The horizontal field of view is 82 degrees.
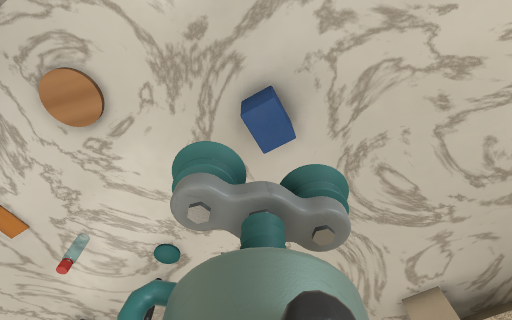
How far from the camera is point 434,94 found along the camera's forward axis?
51.2 centimetres

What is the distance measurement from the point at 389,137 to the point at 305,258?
1.787 ft

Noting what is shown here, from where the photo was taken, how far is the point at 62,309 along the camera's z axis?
0.780 meters

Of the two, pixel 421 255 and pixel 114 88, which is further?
pixel 421 255

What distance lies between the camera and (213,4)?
43.6cm

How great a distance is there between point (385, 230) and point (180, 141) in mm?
489

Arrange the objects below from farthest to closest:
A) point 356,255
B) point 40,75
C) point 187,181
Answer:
1. point 356,255
2. point 40,75
3. point 187,181

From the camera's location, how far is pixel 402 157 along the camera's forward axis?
0.573m

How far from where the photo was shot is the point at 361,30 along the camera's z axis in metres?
0.458

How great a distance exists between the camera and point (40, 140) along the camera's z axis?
53.8cm

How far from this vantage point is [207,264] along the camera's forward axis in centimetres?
6.7

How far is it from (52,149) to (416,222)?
76.0 centimetres

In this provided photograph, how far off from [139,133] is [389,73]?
0.447 m

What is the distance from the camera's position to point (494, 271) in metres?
0.743

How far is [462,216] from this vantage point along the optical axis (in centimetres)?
65.1

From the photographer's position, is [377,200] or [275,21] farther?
[377,200]

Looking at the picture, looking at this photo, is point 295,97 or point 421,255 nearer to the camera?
point 295,97

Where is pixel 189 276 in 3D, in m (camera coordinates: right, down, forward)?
(-0.015, 0.027, 0.068)

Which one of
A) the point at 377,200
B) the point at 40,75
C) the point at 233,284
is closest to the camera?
the point at 233,284

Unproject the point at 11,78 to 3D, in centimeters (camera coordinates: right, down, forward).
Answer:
(-40.0, -13.3, 48.2)

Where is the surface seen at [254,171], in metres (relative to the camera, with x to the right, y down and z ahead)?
(-0.003, 0.023, 0.581)

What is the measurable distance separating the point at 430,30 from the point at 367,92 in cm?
12.7

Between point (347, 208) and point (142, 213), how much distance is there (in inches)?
23.00
